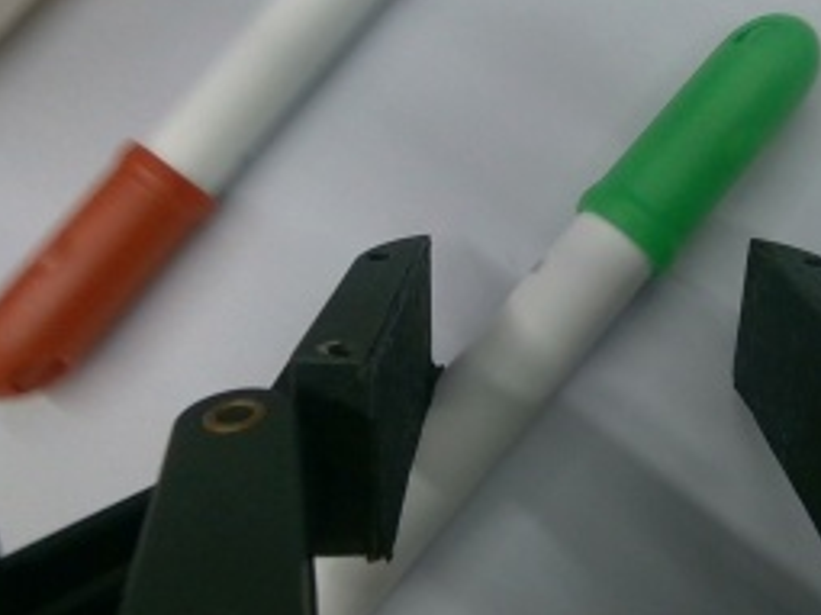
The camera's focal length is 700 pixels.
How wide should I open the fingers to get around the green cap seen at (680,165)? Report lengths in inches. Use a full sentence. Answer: The span of the green cap seen at (680,165) from edge to edge is 0.6 inches.
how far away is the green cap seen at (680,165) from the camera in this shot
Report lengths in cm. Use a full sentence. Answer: The range from the camera to the green cap seen at (680,165) is 10.6 centimetres.
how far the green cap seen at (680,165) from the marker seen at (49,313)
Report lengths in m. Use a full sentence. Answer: Measured in 3D, the distance from the green cap seen at (680,165) to the marker seen at (49,313) is 0.101 metres.
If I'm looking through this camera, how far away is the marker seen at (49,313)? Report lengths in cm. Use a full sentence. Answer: From the viewpoint of this photo, the marker seen at (49,313) is 10.9 centimetres away.
